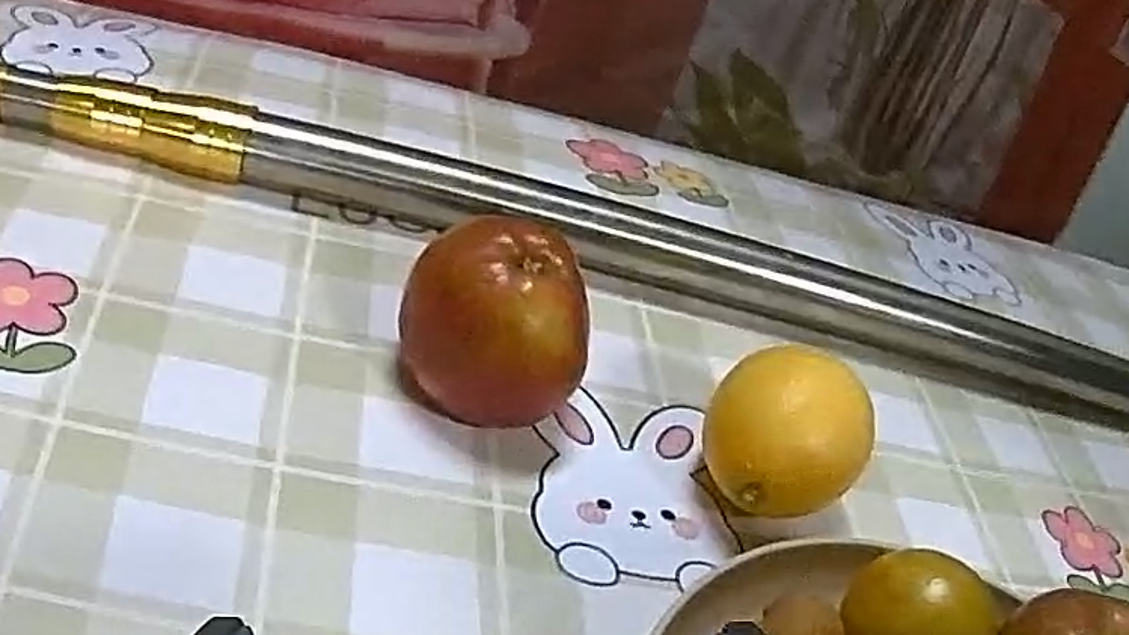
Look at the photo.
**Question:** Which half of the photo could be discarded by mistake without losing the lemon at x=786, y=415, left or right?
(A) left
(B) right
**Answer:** (A)

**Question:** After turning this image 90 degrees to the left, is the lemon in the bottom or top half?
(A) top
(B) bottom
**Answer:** (A)

